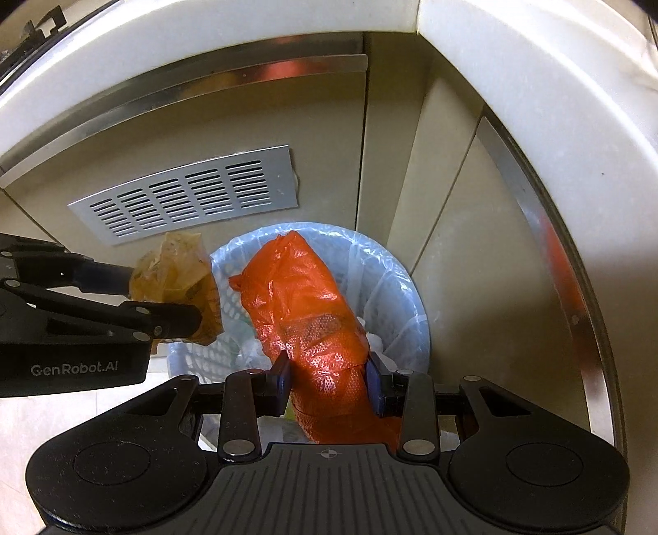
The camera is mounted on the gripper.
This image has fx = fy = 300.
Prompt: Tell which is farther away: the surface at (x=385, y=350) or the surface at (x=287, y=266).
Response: surface at (x=385, y=350)

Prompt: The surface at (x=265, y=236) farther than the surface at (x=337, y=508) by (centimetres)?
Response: 26.8

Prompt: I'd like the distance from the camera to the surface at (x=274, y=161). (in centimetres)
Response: 23.4

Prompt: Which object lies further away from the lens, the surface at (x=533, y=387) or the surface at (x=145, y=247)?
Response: surface at (x=145, y=247)

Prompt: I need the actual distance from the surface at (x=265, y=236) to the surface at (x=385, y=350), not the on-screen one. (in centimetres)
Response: 17.3

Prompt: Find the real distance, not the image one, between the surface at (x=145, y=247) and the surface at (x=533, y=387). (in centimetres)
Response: 37.1

